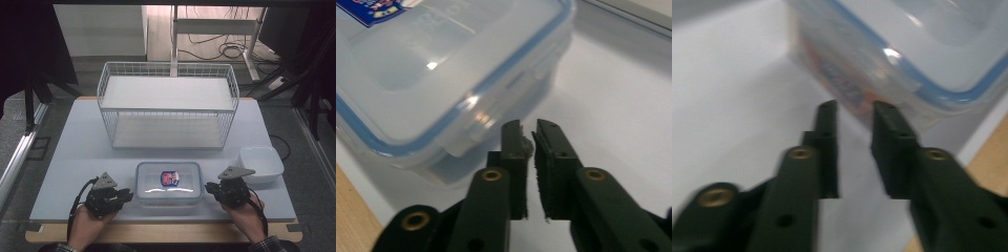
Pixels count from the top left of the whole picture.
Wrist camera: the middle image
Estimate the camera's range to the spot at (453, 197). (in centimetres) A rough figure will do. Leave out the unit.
14
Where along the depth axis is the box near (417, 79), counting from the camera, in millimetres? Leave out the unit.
99
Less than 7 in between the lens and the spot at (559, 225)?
yep
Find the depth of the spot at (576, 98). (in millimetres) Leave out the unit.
170
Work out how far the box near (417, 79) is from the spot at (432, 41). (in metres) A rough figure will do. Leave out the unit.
0.02
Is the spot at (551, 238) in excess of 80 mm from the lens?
yep
